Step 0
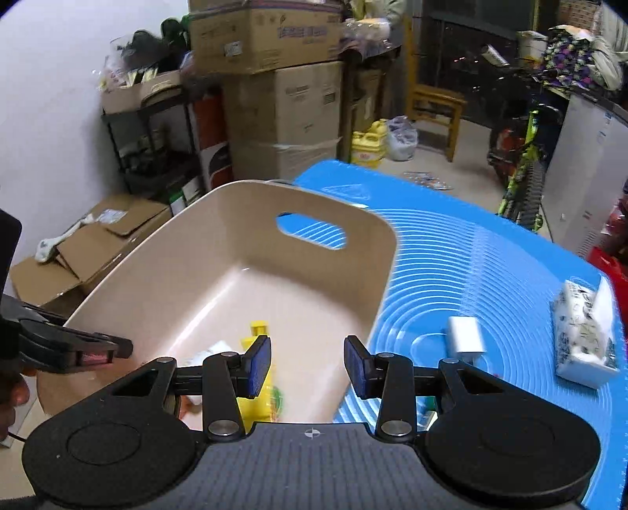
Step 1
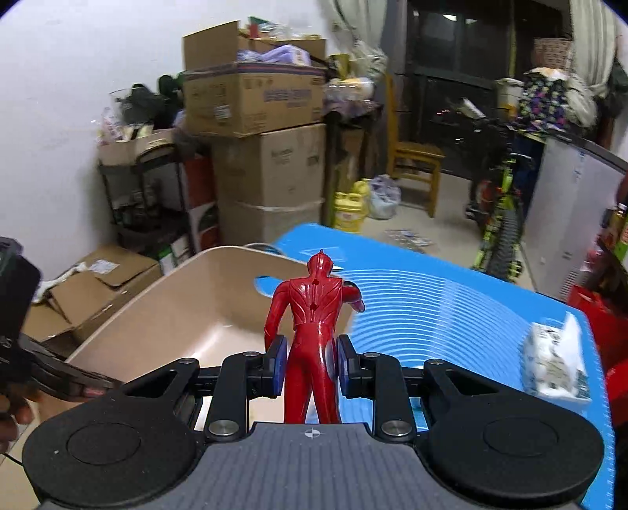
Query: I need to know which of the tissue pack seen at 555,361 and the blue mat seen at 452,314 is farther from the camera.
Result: Of the two, the tissue pack seen at 555,361 and the blue mat seen at 452,314, the farther is the blue mat.
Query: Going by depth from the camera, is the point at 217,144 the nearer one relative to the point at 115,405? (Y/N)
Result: N
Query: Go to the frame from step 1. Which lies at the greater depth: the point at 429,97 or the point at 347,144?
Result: Between the point at 429,97 and the point at 347,144, the one lying at greater depth is the point at 429,97.
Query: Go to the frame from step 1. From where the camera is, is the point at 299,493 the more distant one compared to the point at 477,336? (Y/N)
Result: N
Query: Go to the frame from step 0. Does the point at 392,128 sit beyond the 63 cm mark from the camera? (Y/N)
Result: Y
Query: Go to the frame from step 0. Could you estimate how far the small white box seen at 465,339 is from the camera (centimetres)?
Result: Relative to the camera, the small white box seen at 465,339 sits at a depth of 27.8 cm.
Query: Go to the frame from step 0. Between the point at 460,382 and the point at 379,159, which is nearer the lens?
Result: Between the point at 379,159 and the point at 460,382, the one closer to the camera is the point at 460,382.
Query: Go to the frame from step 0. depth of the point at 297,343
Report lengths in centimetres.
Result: The point at 297,343 has a depth from the camera of 30.3 cm.
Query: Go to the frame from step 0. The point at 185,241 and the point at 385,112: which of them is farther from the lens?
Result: Of the point at 185,241 and the point at 385,112, the one sitting further away is the point at 385,112.
